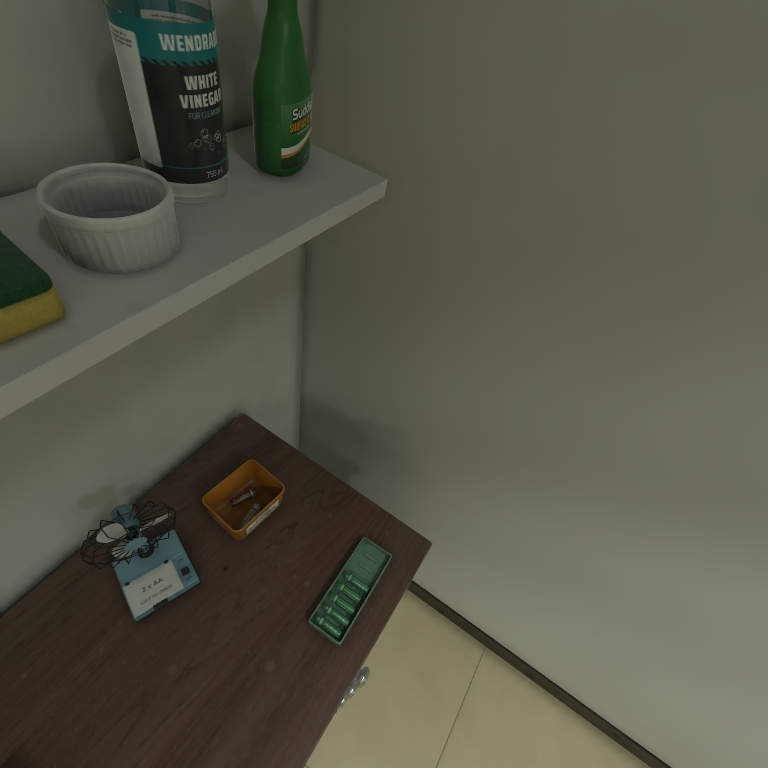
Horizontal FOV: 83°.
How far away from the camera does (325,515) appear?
0.790 m

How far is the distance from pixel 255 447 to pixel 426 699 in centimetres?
100.8

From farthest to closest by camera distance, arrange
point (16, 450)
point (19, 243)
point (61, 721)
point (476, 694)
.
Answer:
point (476, 694)
point (61, 721)
point (16, 450)
point (19, 243)

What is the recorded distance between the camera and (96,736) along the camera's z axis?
1.812ft

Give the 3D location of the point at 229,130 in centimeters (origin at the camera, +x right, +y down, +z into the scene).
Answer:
(-19.2, -31.4, 54.0)

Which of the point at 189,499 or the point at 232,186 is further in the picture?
the point at 189,499

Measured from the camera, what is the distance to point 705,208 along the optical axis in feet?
1.505

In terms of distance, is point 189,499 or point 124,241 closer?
point 124,241

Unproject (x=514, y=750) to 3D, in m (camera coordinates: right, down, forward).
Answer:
(0.377, 1.060, 1.259)

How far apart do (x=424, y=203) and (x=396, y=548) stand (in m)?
0.572

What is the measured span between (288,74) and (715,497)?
31.00 inches

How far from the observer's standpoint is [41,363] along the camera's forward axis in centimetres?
27.3

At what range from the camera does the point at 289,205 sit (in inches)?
17.61

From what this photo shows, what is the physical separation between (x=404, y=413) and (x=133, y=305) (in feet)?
2.220

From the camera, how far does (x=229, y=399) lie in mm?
856

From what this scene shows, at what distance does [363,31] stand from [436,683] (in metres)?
1.582

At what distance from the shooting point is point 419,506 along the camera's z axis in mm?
1142

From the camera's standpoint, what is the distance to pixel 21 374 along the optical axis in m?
0.266

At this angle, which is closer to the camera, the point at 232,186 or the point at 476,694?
the point at 232,186

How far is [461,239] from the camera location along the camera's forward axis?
63.1 centimetres

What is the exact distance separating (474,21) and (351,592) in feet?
2.551

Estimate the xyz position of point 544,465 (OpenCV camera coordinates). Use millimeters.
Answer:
(298, 151, 807)

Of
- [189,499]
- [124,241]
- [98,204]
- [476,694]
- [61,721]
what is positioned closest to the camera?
[124,241]
